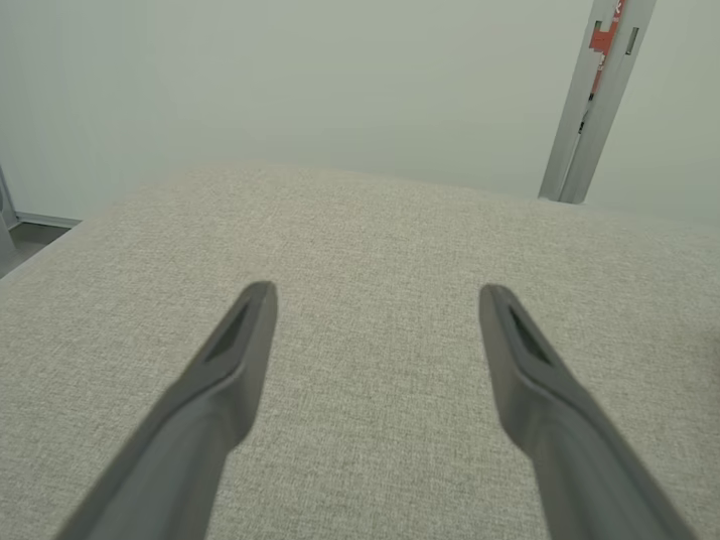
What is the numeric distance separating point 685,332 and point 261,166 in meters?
0.394

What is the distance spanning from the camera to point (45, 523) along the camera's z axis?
0.188 m

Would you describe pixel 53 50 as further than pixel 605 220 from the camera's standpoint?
Yes

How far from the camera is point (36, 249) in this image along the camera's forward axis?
97.5 centimetres

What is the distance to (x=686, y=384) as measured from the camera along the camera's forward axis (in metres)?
0.259

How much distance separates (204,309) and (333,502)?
141 mm

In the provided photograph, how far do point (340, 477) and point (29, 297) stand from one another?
232 millimetres

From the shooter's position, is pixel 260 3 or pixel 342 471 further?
pixel 260 3

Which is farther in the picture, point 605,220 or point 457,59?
point 457,59

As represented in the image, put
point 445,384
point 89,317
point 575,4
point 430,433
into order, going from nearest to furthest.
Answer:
point 430,433, point 445,384, point 89,317, point 575,4

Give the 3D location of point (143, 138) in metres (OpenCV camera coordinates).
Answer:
(-0.368, -0.226, 0.840)

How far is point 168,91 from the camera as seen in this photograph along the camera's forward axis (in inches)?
31.06

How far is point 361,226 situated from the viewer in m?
0.383

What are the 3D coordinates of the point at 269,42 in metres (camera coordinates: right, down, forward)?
(-0.133, -0.338, 0.728)

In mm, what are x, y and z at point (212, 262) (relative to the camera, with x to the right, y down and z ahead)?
(-99, -6, 334)

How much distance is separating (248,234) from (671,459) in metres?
0.291

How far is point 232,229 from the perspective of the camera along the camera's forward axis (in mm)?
374

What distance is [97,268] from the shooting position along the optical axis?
330 mm

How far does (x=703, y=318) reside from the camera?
0.307 m

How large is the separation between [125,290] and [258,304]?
0.244 m

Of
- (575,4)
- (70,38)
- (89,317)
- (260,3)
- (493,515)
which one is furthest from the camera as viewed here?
(70,38)

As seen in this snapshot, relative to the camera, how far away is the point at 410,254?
351 millimetres

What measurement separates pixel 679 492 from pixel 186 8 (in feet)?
2.631
